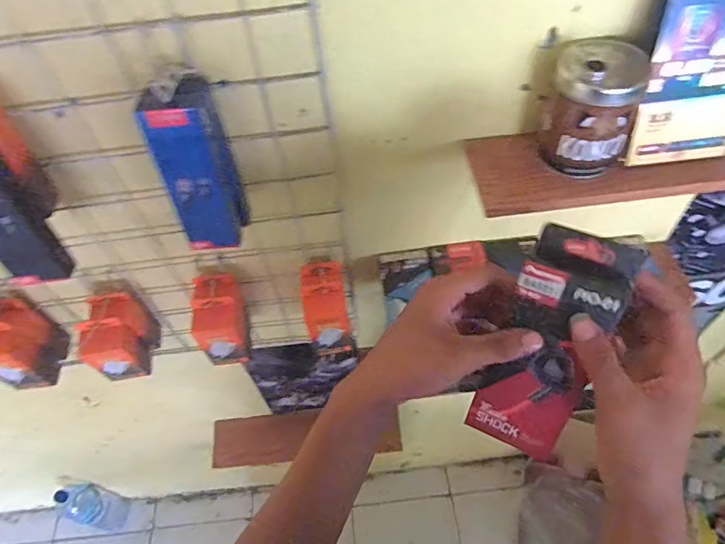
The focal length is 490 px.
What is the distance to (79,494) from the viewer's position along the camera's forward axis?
1.30 meters

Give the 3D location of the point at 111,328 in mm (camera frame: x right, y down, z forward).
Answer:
(-328, 75, 637)

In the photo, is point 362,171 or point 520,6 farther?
point 362,171

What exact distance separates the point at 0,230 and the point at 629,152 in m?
0.58

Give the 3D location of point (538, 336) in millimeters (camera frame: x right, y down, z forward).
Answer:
(127, 46, 353)

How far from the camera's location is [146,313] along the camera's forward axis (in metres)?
0.66

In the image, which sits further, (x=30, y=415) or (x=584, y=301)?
(x=30, y=415)

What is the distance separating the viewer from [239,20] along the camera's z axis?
399 mm

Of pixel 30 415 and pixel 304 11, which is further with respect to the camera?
pixel 30 415

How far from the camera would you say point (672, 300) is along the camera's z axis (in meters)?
0.32

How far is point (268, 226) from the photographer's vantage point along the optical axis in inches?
22.75

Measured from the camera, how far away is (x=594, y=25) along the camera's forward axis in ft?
1.39

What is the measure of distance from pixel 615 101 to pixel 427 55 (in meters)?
0.16

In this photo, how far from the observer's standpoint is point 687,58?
0.41m

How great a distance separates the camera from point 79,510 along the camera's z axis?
51.83 inches

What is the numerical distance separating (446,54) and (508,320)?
0.25 meters

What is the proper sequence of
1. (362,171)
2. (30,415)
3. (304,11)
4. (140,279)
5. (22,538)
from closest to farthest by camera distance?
(304,11) → (362,171) → (140,279) → (30,415) → (22,538)

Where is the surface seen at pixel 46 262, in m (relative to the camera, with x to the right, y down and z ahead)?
(-0.331, -0.010, 0.511)

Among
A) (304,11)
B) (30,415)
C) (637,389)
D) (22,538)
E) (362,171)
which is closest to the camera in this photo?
(637,389)

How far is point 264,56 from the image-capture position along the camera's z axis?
16.70 inches

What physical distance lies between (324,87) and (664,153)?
0.32 meters

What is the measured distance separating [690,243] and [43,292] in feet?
2.90

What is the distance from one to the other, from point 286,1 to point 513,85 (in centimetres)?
21.8
